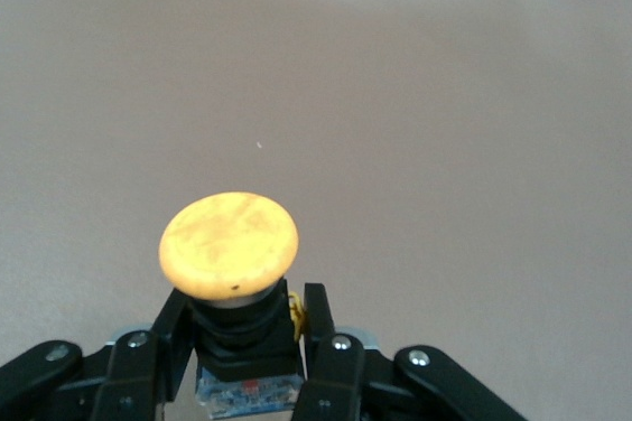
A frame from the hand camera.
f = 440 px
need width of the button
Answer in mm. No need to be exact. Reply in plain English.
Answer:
The width across the button works out to 37 millimeters.
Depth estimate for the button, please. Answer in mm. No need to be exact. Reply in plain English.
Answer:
The range from the camera to the button is 117 millimeters.
